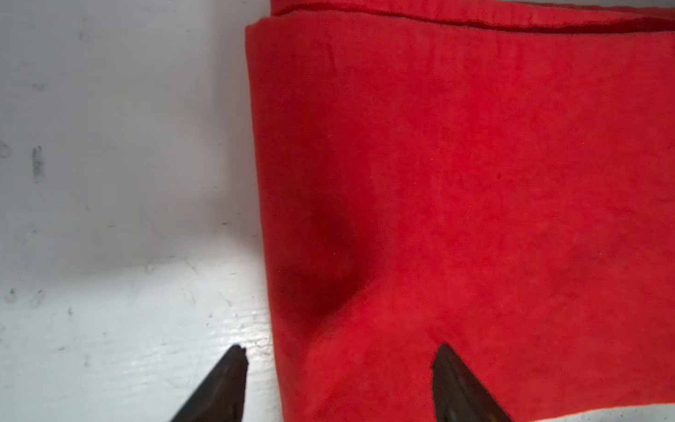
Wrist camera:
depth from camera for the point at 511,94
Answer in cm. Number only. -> 12.7
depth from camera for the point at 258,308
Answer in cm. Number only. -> 14.2
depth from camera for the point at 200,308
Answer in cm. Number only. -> 13.4
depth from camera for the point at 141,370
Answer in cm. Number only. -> 13.2
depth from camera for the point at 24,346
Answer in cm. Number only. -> 11.7
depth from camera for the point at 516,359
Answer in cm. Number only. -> 16.4
